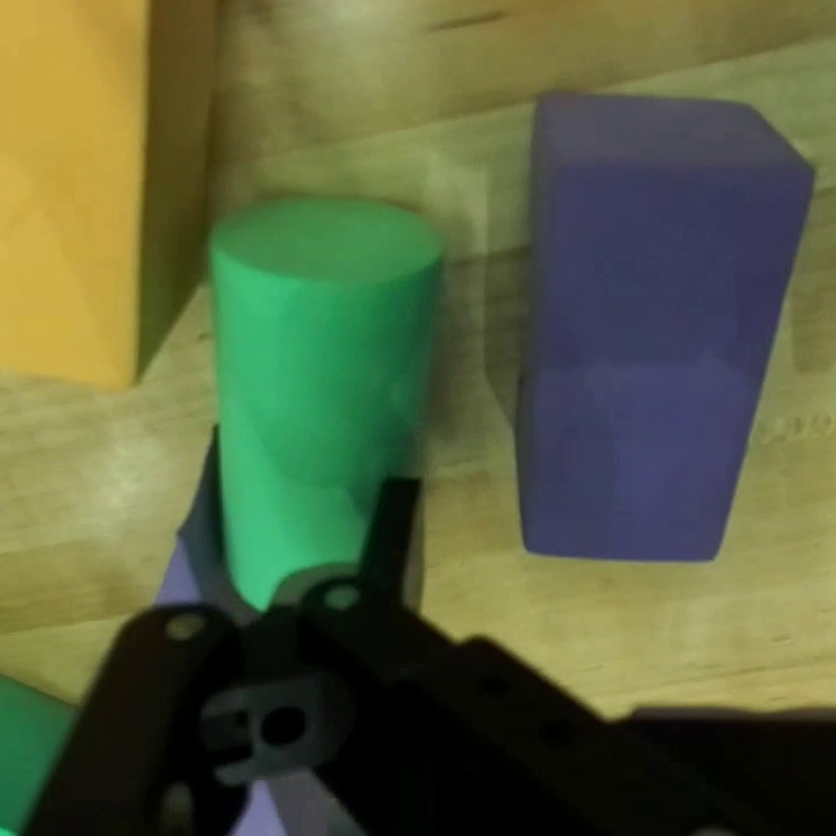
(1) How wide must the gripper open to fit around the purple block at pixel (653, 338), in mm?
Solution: Around 37mm
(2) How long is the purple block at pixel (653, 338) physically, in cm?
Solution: Around 7.9cm
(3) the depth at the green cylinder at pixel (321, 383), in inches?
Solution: Around 5.3in
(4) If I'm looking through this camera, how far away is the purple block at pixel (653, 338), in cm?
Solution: Around 12.8cm
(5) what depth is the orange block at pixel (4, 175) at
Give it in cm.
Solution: Around 11.5cm
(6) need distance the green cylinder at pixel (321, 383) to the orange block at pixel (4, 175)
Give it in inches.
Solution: Around 2.0in
